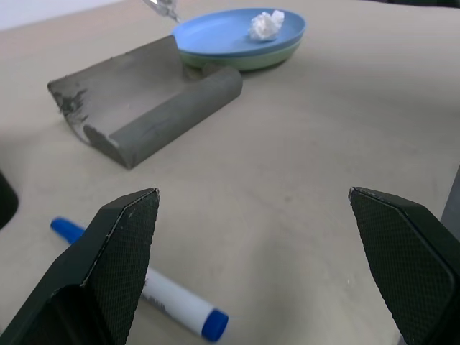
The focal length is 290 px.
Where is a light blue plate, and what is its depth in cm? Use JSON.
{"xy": [238, 36], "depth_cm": 42.5}
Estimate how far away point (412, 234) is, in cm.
6.8
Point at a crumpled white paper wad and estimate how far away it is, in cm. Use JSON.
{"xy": [266, 23], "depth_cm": 38.5}
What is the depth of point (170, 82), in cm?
32.1
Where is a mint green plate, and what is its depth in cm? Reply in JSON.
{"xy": [244, 62], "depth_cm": 33.8}
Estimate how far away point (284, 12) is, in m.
0.420
